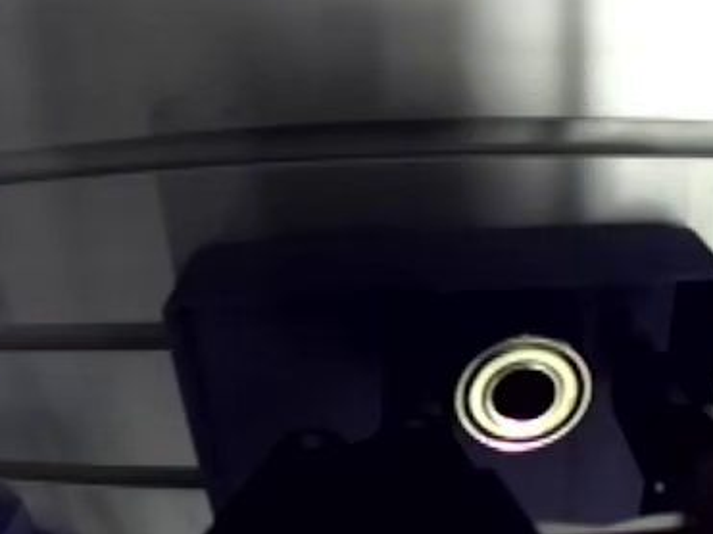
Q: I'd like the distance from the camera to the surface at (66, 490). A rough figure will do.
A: 22 cm
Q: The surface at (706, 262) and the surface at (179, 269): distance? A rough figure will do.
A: 13 cm
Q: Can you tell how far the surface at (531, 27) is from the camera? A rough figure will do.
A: 15 cm
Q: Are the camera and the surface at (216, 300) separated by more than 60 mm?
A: yes
